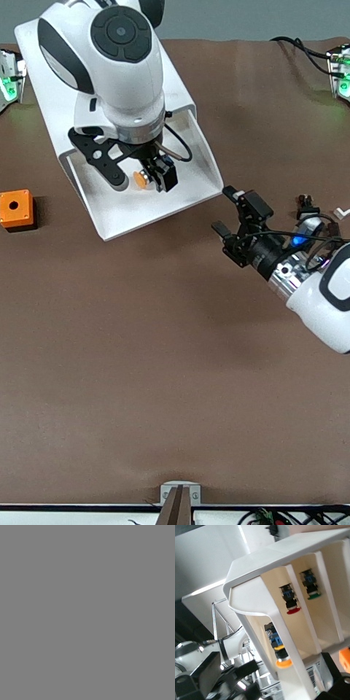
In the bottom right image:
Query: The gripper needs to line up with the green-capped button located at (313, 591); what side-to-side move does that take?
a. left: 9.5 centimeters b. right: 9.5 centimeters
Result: b. right: 9.5 centimeters
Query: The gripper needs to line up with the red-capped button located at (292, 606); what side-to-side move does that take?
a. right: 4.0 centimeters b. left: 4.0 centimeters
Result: a. right: 4.0 centimeters
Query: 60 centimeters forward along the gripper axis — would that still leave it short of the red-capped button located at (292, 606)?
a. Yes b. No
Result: b. No
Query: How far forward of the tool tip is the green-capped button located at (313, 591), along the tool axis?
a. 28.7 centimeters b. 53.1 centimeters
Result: a. 28.7 centimeters
